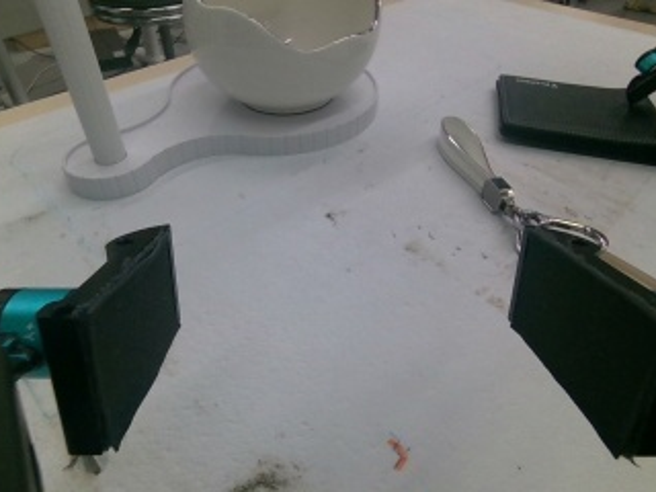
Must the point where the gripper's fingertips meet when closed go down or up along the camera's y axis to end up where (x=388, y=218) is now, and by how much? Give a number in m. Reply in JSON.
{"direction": "up", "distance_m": 0.023}

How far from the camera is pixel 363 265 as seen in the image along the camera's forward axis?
23.5 centimetres

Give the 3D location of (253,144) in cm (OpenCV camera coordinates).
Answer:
(-5.2, -7.0, 30.3)

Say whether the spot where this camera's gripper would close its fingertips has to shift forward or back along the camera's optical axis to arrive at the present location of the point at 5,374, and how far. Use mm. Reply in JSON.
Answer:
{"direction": "back", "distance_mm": 55}

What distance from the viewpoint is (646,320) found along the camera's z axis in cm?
6.9

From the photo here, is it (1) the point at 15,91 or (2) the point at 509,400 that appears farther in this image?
(1) the point at 15,91

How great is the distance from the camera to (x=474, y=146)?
0.297 metres

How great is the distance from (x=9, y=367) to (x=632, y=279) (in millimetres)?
99

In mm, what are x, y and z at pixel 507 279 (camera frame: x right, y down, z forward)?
(91, 17, 232)

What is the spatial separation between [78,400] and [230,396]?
11.8 centimetres

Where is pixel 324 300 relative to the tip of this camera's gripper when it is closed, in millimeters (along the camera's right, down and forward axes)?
(-6, 20, 104)

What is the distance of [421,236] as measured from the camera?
253 mm

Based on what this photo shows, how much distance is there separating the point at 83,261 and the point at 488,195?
23.2 cm

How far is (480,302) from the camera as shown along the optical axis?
0.220 m

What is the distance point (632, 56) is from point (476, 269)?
1.254 ft

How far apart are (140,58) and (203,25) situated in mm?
1867

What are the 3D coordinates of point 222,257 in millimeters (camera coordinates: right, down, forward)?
(-57, 6, 234)

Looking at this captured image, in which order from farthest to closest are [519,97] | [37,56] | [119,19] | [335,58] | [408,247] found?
[37,56]
[119,19]
[519,97]
[335,58]
[408,247]

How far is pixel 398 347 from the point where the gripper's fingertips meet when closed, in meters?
0.099

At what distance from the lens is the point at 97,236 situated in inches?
9.51

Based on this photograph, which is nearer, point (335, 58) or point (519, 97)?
point (335, 58)

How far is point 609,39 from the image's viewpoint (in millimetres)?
494

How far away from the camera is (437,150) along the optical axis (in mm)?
319

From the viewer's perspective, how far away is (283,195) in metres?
0.275

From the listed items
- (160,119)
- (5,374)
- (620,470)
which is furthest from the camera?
(160,119)

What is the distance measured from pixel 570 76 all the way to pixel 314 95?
270 millimetres

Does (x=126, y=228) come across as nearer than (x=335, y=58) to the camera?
Yes
